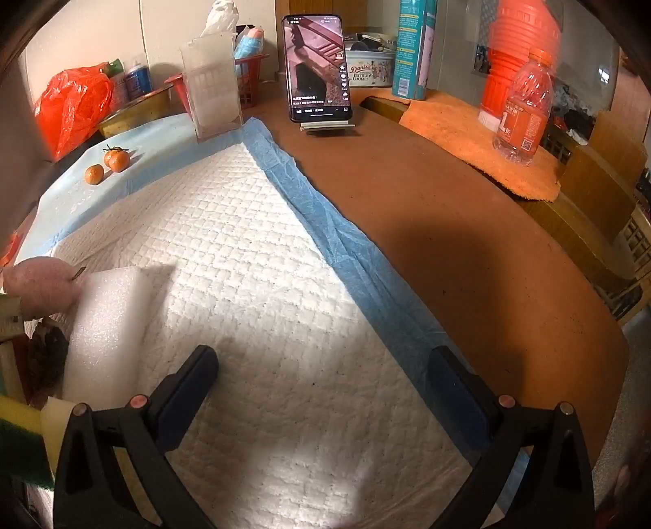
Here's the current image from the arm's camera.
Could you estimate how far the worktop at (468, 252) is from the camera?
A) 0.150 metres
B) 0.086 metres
A

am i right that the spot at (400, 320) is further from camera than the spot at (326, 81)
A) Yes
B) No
B

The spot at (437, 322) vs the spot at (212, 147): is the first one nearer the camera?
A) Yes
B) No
A

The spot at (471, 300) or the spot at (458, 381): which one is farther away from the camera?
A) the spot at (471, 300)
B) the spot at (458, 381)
A

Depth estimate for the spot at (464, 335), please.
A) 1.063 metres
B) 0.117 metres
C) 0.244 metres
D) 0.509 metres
B

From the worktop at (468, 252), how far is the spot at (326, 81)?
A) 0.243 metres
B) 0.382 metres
A

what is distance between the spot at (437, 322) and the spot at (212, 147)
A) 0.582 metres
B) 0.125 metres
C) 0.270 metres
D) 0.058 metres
C

